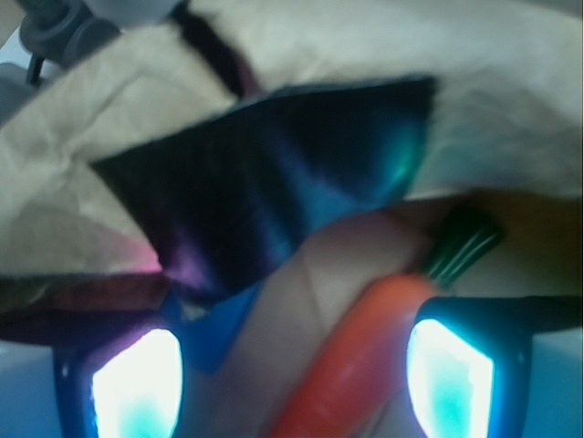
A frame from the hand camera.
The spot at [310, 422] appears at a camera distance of 4.5in.
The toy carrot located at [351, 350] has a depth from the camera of 4.7in.
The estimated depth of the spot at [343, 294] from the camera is 5.3in.
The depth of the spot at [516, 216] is 5.0in.
